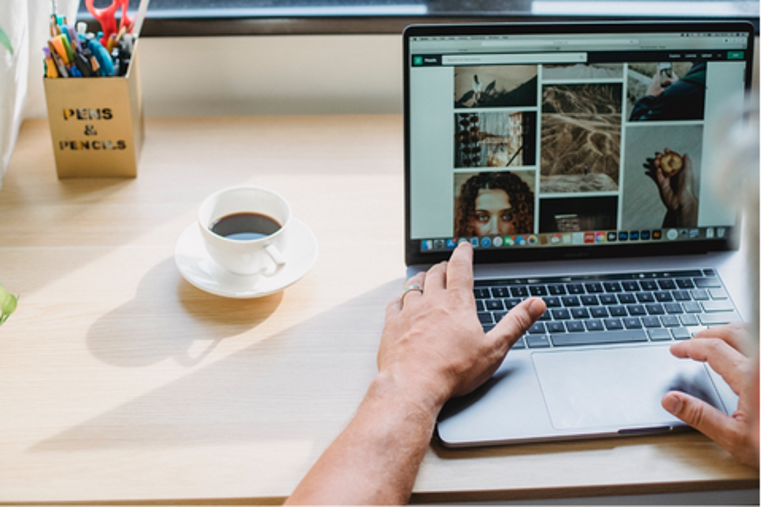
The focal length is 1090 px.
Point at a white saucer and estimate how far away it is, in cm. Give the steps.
Position in the image: (240, 283)
Endpoints: (178, 267), (317, 256)
Apparent size = √((317 − 178)² + (267 − 256)²) = 139 px
Physical size ≈ 13.8 cm
Depth = focal length × physical size ÷ apparent size = 1090 × 13.8 ÷ 139 = 108.2 cm
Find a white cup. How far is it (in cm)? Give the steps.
Position in the image: (245, 248)
Endpoints: (221, 189), (272, 275)
Apparent size = √((272 − 221)² + (275 − 189)²) = 100 px
Physical size ≈ 9.7 cm
Depth = focal length × physical size ÷ apparent size = 1090 × 9.7 ÷ 100 = 105.7 cm
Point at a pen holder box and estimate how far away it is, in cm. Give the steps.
Position in the image: (96, 124)
Endpoints: (88, 177), (137, 42)
Apparent size = √((137 − 88)² + (177 − 42)²) = 144 px
Physical size ≈ 16.0 cm
Depth = focal length × physical size ÷ apparent size = 1090 × 16.0 ÷ 144 = 121.1 cm
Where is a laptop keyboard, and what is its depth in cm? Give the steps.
Position in the image: (611, 307)
Endpoints: (477, 307), (732, 304)
Apparent size = √((732 − 477)² + (307 − 304)²) = 255 px
Physical size ≈ 24.3 cm
Depth = focal length × physical size ÷ apparent size = 1090 × 24.3 ÷ 255 = 103.9 cm
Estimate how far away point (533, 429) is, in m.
0.926
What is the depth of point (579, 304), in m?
1.048
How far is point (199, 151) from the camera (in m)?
1.308
